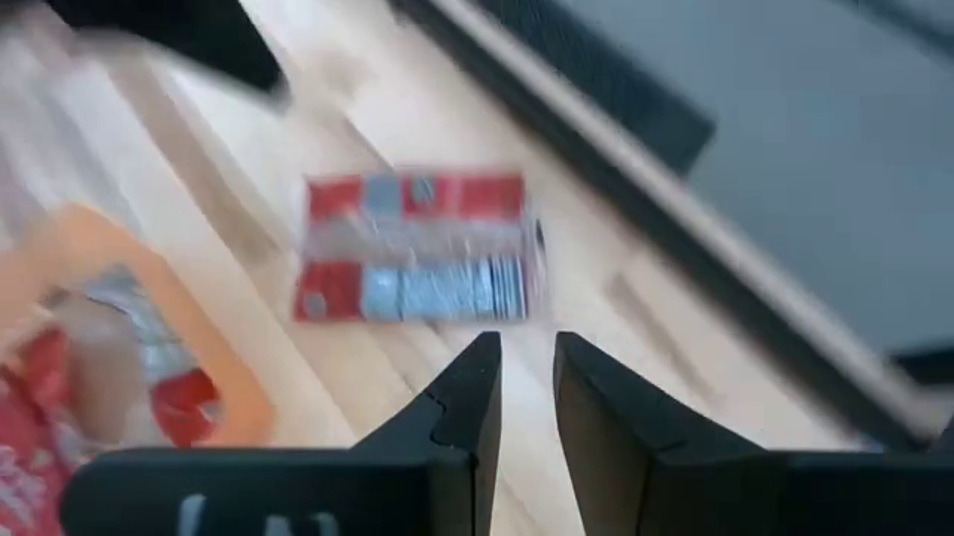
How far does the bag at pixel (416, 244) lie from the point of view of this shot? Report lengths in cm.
I'd say 34.3 cm.
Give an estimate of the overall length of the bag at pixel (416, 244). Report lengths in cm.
It comes to about 17.0 cm.
